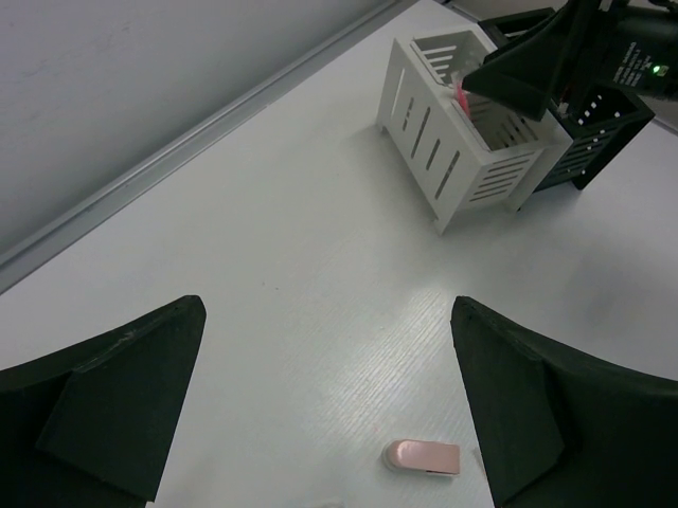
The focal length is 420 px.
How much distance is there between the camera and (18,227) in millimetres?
458

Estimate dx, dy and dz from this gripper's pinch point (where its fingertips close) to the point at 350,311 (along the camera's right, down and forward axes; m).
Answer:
(0.014, 0.038, 0.280)

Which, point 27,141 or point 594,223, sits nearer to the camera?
point 27,141

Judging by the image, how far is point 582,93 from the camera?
1.046 ft

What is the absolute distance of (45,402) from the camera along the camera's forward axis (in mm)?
71

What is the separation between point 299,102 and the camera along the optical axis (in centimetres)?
56.0

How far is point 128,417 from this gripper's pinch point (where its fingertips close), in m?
0.07

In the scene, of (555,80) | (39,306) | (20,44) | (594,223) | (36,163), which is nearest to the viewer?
(555,80)

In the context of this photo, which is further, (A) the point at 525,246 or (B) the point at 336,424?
(A) the point at 525,246

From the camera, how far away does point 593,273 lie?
0.47m

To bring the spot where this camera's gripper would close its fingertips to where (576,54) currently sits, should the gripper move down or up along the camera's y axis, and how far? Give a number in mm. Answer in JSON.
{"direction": "up", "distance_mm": 167}

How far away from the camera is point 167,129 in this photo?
537 millimetres

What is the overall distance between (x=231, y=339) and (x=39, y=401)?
1.134 feet

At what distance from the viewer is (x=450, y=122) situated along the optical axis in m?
0.39

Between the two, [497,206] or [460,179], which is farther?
[497,206]

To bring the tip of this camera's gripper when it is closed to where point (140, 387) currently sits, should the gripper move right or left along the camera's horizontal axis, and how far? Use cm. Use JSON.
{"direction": "left", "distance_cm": 4.5}

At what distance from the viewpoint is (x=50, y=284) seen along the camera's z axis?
1.367 feet

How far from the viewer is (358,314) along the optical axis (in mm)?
429

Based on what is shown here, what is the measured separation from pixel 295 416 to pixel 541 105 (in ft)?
1.12

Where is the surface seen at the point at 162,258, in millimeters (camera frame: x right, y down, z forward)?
(-191, -1, 440)

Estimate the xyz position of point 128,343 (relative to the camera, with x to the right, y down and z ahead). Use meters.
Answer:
(-0.051, 0.020, 0.099)

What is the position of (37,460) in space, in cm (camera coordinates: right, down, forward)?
(-5.2, 3.4, 7.0)

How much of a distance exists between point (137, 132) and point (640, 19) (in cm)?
50.8

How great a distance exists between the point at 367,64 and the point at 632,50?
1.269ft

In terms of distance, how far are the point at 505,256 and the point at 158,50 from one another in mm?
458

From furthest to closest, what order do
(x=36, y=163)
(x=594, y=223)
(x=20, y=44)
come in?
1. (x=594, y=223)
2. (x=36, y=163)
3. (x=20, y=44)

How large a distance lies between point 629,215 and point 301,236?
41.5 centimetres
